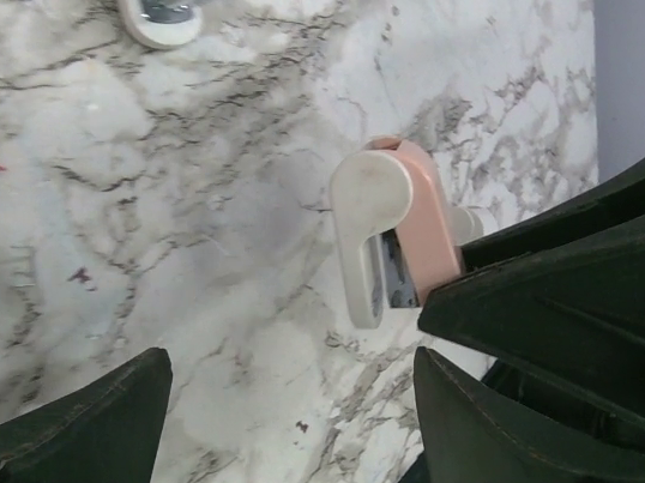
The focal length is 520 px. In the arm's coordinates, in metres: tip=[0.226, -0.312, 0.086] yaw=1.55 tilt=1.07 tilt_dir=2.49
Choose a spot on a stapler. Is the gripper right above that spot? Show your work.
Stapler: pixel (401, 230)
Where the gripper would land: (154, 332)
Offset right in the image: about 0.034 m
Offset up in the image: about 0.038 m
Image right, in the arm's axes = (cos(yaw), sin(yaw)) = (cos(1.55), sin(1.55)) = (0.021, 1.000)
Image up, in the arm's axes = (-sin(yaw), cos(yaw)) = (-1.000, 0.021)
Move = offset right * image right + offset up * image up = 0.034 * (0.021, 1.000) + 0.038 * (-1.000, 0.021) = (-0.037, 0.035) m
Target = tip + move = (0.226, -0.312) + (-0.037, 0.035) = (0.189, -0.277) m
Length of the move = sqrt((-0.037)^2 + 0.035^2) = 0.051 m
Lined up (within 0.02 m)? 0.051 >= 0.02, so no
